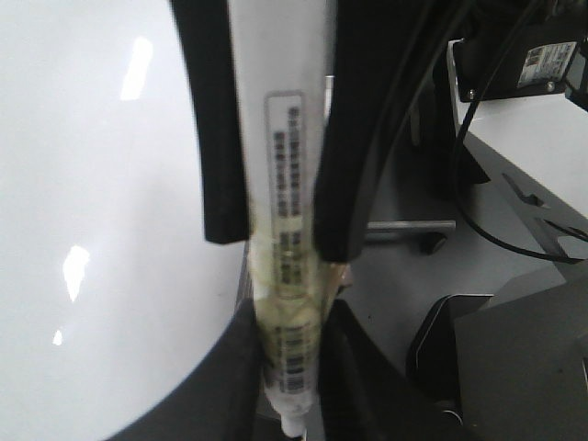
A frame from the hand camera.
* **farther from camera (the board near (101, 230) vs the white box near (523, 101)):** the white box
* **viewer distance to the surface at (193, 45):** 0.07 metres
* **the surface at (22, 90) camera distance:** 0.26 metres
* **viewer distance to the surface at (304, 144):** 0.07 metres
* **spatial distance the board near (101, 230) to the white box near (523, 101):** 0.39 metres
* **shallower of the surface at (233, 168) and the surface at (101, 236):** the surface at (233, 168)
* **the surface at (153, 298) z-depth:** 0.26 metres
